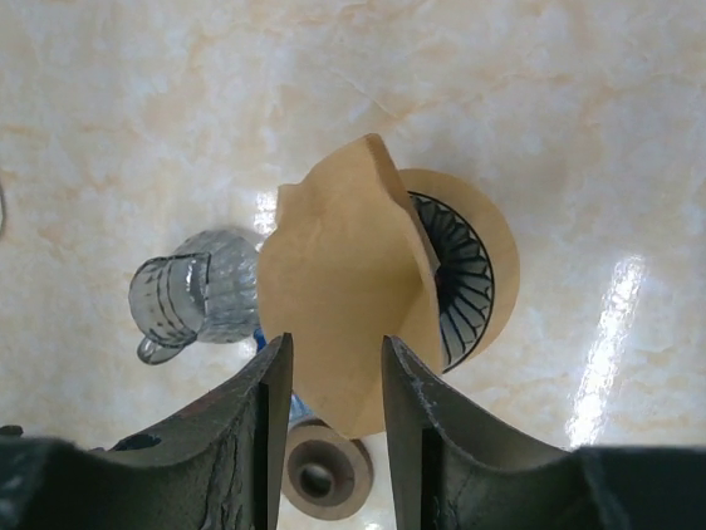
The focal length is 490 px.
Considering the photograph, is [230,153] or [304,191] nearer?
[304,191]

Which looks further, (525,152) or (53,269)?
(53,269)

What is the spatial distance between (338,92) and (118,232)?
277 mm

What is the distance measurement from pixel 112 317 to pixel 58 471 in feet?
1.849

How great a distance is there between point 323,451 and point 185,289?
203mm

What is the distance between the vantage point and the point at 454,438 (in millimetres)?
74

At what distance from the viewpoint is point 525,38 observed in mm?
383

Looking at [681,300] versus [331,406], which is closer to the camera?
[331,406]

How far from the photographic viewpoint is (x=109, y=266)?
529mm

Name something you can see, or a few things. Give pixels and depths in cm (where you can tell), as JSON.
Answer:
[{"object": "filter", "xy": [343, 299], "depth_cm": 22.7}, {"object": "ribbed glass dripper", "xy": [465, 280]}]

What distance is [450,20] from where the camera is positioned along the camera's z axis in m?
0.398

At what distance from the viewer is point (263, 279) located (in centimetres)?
21.9

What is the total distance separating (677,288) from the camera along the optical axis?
0.375m

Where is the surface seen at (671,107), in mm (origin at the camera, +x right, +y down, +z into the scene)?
(233, -115, 361)

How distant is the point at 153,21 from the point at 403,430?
19.95 inches

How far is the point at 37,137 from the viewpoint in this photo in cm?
53.5

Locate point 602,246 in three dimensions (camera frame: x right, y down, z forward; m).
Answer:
(0.196, -0.014, 0.386)

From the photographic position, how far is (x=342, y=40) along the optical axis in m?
0.425
